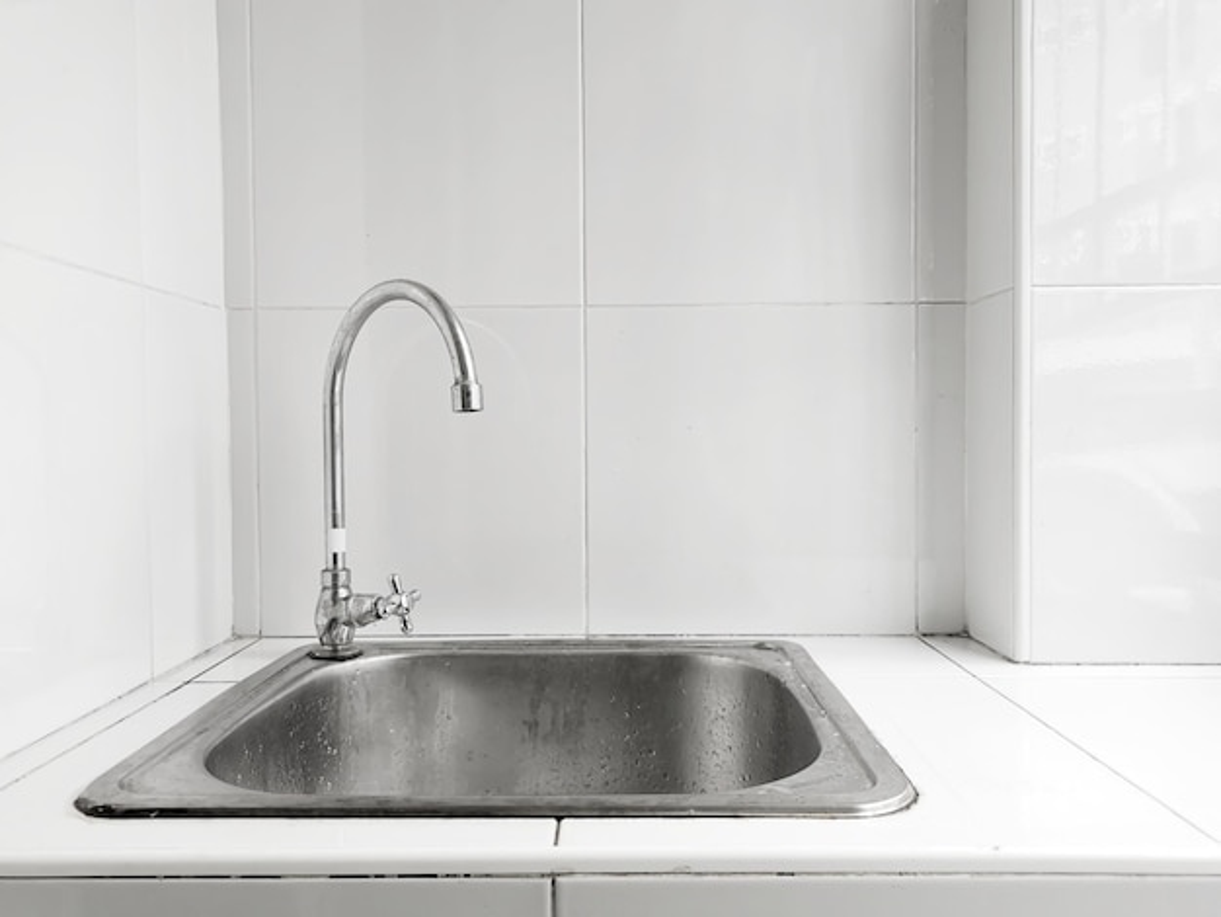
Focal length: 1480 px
breadth of the chrome pipe ... 0.135 meters
length of the chrome pipe ... 0.320 meters
